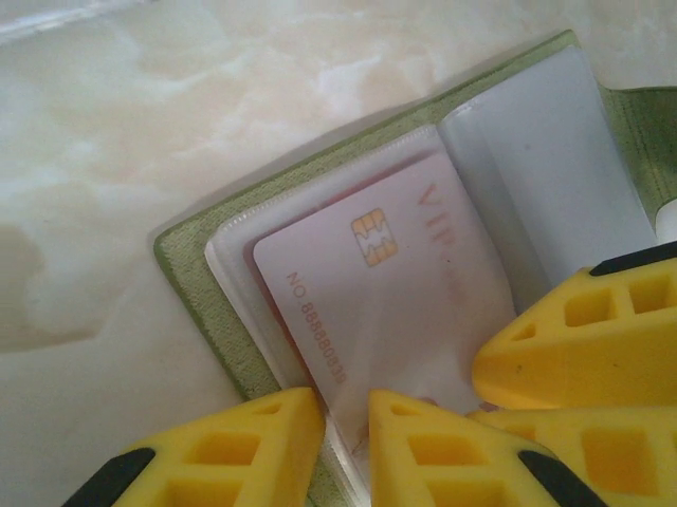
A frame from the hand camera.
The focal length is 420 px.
Q1. How far away from the viewer does the surface at (276, 42) sit in inches?
A1. The surface at (276, 42) sits about 3.9 inches away.

Q2. How far is the surface at (86, 454) from me, looking through this camera in inches?
A2. 3.0 inches.

Q3. In this photo, does the surface at (31, 255) lie less than 5 inches from the point the shot was taken from? Answer yes or no.
A3. Yes.

Q4. Given 4.5 inches, is the surface at (217, 203) nearer the camera than that? Answer yes or no.
A4. Yes.

Q5. Estimate, in the real 3D scene, the distance from the surface at (121, 78) to the surface at (86, 454). Answer in inches.
A5. approx 2.9 inches

Q6. Depth to the surface at (407, 286), please. Answer in inches.
A6. Maybe 3.9 inches.

Q7. does the camera sit more than 2 inches from the surface at (389, 340)
Answer yes or no.
A7. Yes.

